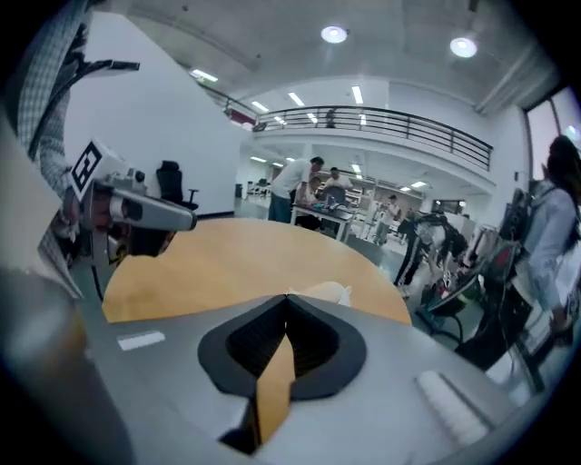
Distance of the surface at (338, 107) relative to the surface at (210, 198)?
=> 360 cm
Is the surface at (373, 232) nearer the camera than the surface at (334, 132), or is it the reverse?
=> the surface at (334, 132)
Measured from the camera, is the surface at (338, 107) farther than the surface at (210, 198)?
=> yes
Say which is nearer to the lens: the surface at (342, 156) or the surface at (288, 346).
=> the surface at (288, 346)
Estimate how far from the lens the surface at (299, 132) is.
=> 303 cm
